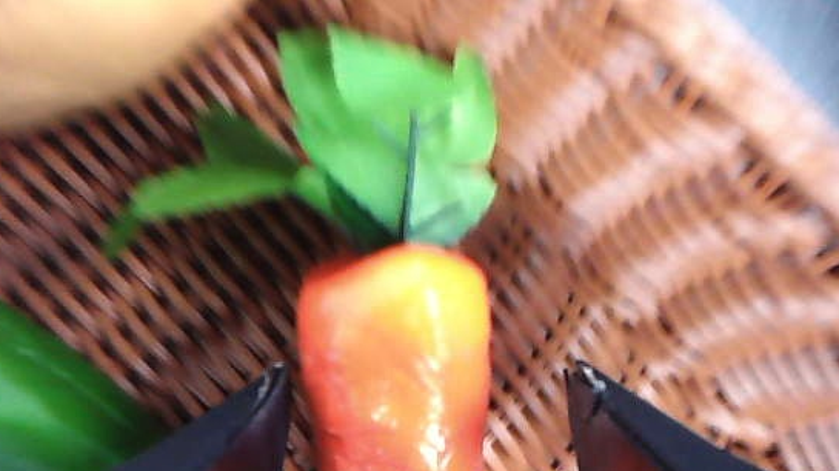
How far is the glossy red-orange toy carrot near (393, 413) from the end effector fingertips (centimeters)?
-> 1.0 cm
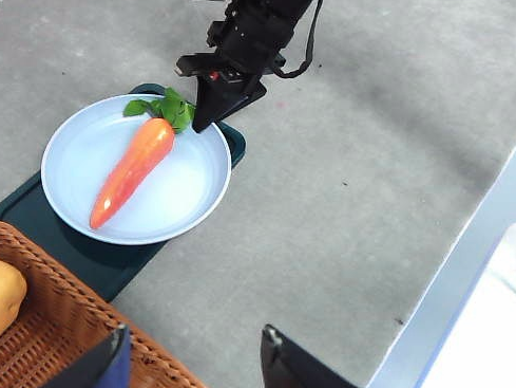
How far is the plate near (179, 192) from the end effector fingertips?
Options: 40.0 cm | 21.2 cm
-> 40.0 cm
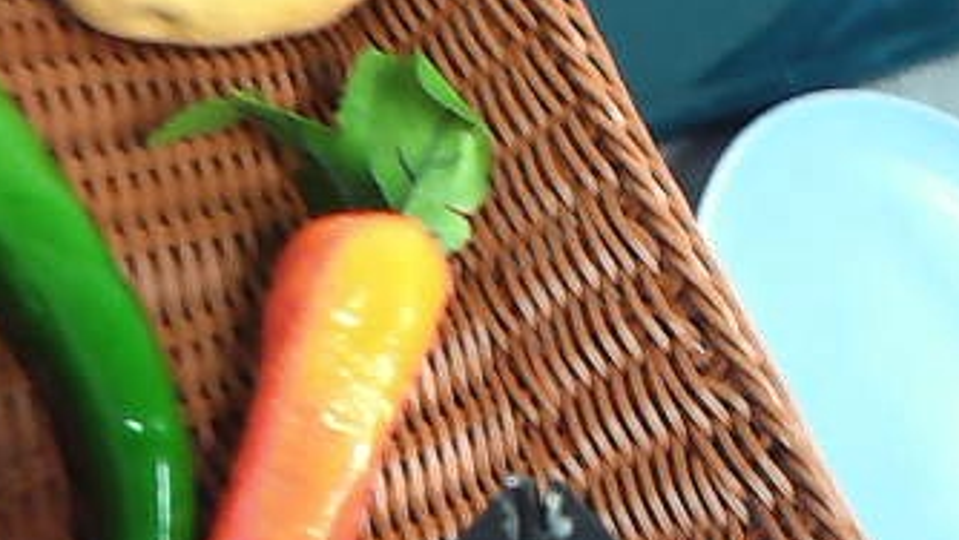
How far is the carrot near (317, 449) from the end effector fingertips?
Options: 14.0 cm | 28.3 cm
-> 14.0 cm
